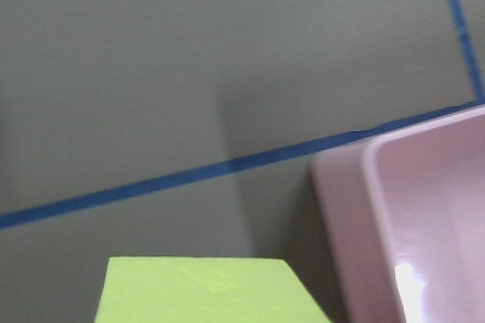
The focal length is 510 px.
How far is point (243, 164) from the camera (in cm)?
37.7
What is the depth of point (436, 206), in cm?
38.7
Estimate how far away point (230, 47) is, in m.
0.386
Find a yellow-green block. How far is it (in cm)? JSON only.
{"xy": [171, 310], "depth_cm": 13.0}
